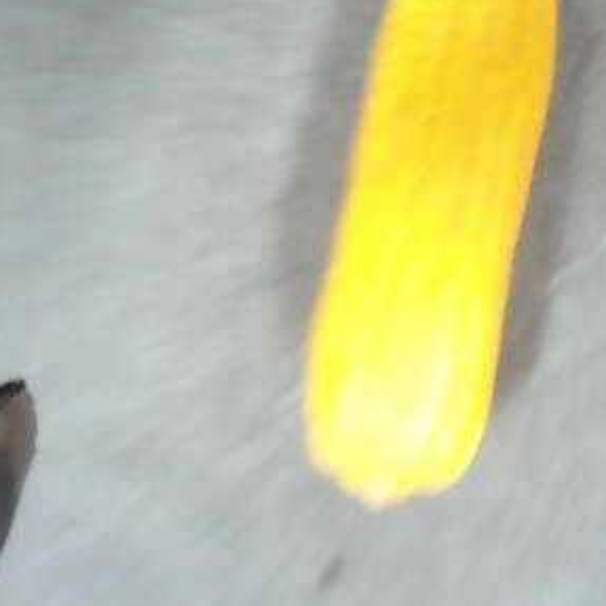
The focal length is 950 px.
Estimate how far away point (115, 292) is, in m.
0.24
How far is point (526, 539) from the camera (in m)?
0.23
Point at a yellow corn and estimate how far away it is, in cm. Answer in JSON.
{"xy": [402, 353], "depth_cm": 19.8}
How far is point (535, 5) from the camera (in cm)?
20.2
